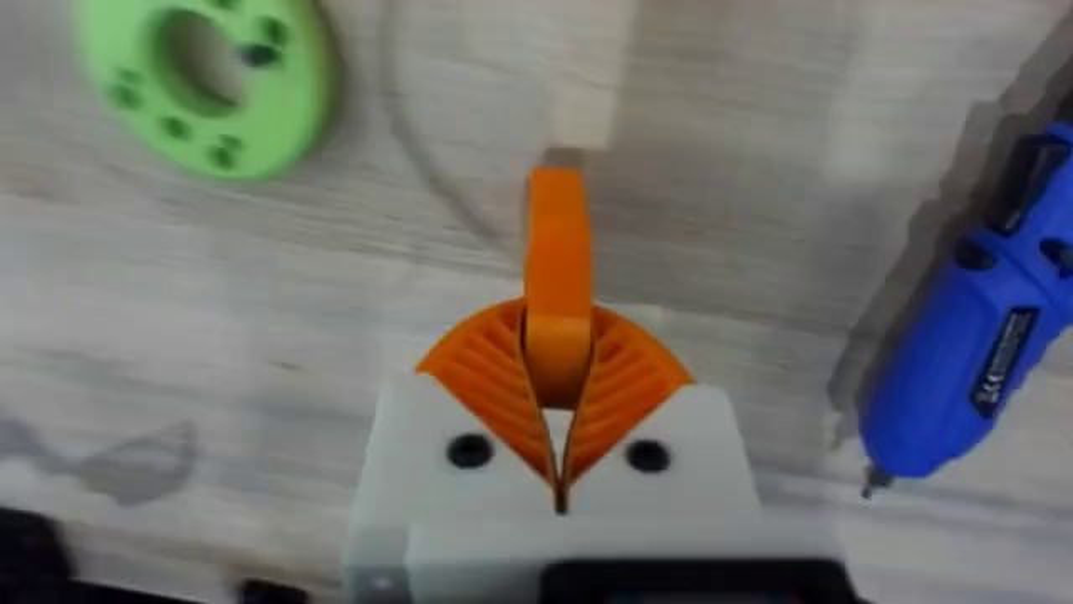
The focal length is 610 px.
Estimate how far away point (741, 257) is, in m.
0.27
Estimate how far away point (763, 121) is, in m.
0.23
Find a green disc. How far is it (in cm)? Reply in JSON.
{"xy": [240, 140], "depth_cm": 23.5}
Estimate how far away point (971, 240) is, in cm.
22.8
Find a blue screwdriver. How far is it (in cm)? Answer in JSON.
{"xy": [996, 309], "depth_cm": 22.5}
